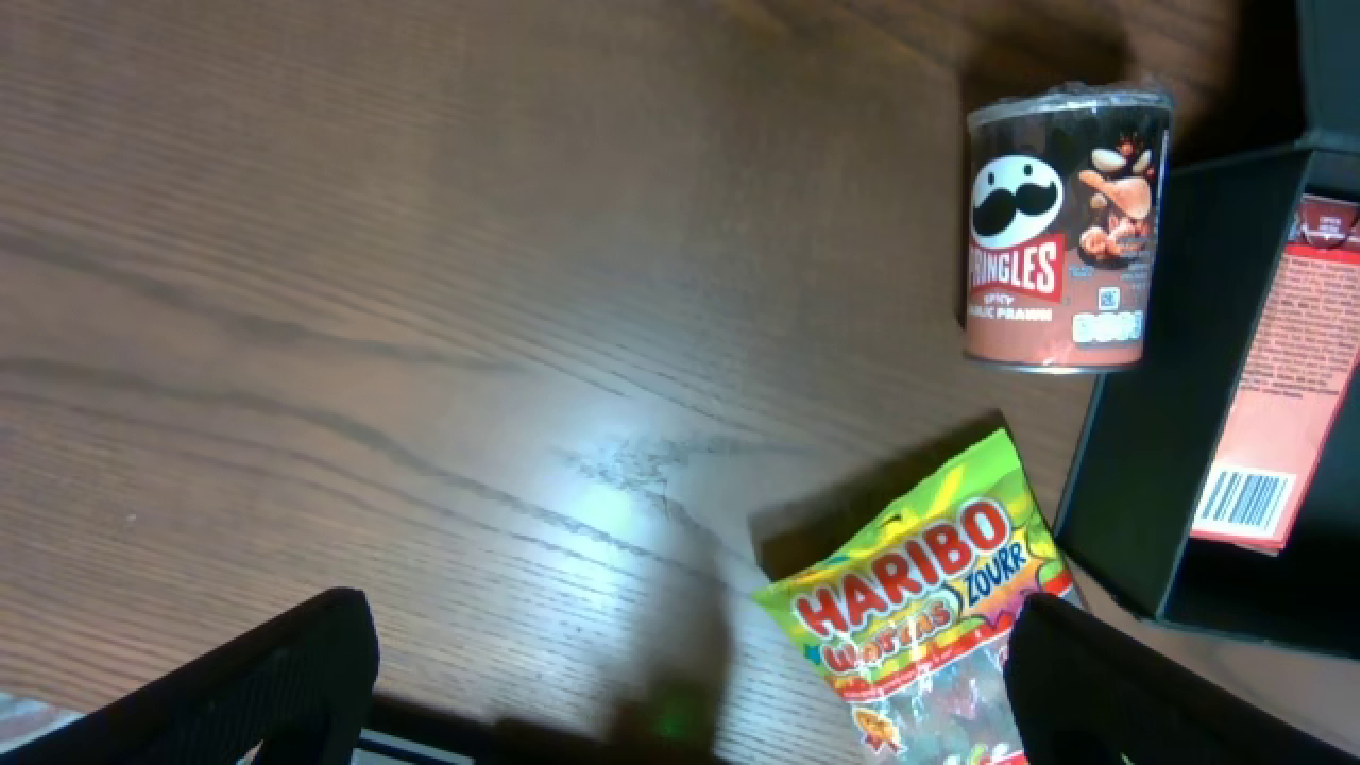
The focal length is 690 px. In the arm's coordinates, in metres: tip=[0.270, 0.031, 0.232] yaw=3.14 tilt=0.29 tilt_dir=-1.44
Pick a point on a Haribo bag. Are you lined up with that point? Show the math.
Haribo bag: pixel (899, 613)
Spot straight below the gripper: (701, 370)
Gap right in the image ≈ 0.095 m
Gap up in the image ≈ -0.110 m
Image right, in the arm's axes = (cos(yaw), sin(yaw)) = (cos(3.14), sin(3.14)) = (-1.000, 0.002)
Image up, in the arm's axes = (-sin(yaw), cos(yaw)) = (-0.002, -1.000)
Move = gap right * image right + gap up * image up = 0.095 * (-1.000, 0.002) + (-0.110) * (-0.002, -1.000) = (-0.095, 0.110) m
Target = tip + move = (0.270, 0.031) + (-0.095, 0.110) = (0.175, 0.141) m
Length of the move = sqrt((-0.095)^2 + 0.110^2) = 0.145 m
Lined up (within 0.02 m)? 0.145 >= 0.02, so no
